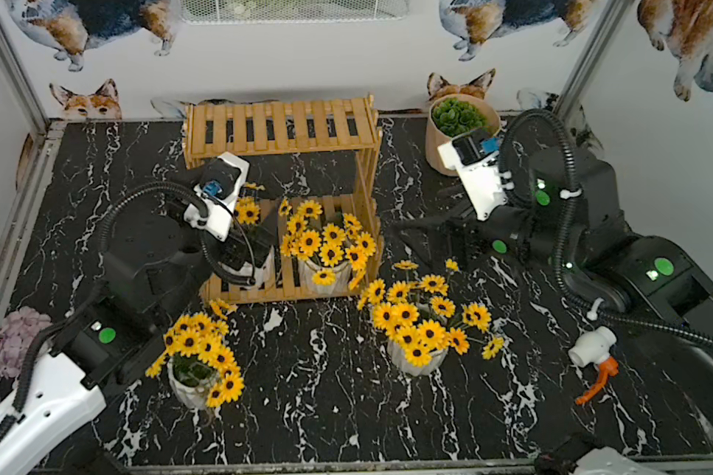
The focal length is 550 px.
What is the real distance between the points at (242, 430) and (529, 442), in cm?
42.5
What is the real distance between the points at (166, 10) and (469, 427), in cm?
88.6
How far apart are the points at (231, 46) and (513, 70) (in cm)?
61.0
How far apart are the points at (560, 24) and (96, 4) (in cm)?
92.0
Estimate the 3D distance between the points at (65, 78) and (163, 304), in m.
0.80
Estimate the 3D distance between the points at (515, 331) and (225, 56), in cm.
76.0
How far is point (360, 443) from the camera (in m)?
0.81
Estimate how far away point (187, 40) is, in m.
1.13
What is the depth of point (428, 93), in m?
1.24
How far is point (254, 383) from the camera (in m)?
0.87
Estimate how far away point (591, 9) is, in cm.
108.6
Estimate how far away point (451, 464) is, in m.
0.81
